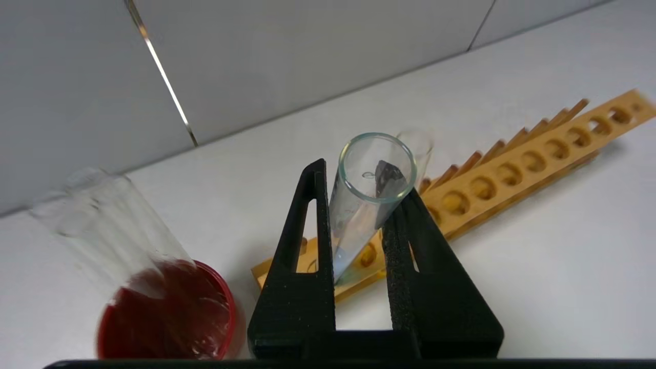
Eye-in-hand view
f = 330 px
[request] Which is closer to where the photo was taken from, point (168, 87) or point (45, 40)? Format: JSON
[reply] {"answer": "point (45, 40)"}
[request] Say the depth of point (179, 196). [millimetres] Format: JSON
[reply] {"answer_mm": 345}
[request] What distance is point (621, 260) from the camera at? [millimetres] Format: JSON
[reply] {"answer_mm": 337}
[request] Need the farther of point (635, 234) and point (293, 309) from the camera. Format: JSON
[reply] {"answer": "point (635, 234)"}
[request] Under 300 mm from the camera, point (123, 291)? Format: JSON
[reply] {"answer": true}
